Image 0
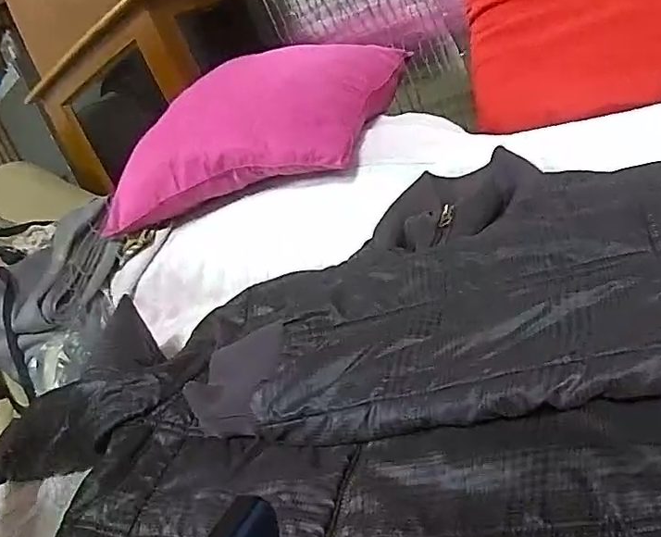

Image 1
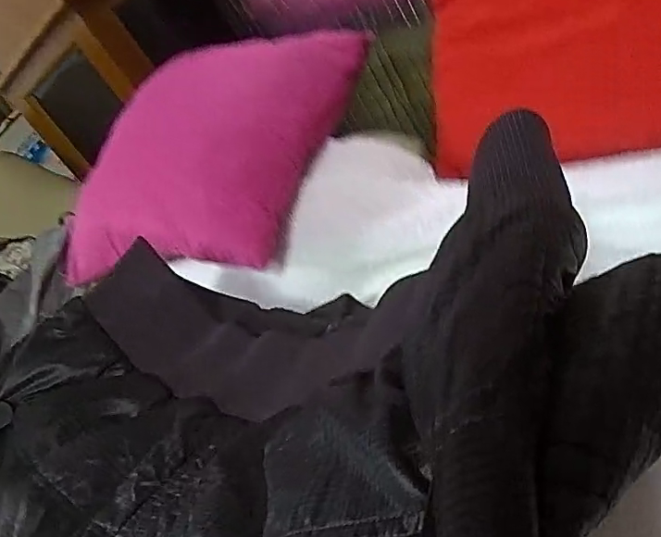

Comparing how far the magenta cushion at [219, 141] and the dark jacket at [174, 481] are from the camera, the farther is the magenta cushion.
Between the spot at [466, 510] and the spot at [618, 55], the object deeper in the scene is the spot at [618, 55].
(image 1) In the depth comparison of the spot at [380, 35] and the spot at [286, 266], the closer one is the spot at [286, 266].
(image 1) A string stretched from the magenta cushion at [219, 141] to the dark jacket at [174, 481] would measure 434mm.
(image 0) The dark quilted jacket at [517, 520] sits 194mm from the camera.
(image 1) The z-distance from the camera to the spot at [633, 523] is 250mm.
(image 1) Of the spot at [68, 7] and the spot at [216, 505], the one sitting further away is the spot at [68, 7].
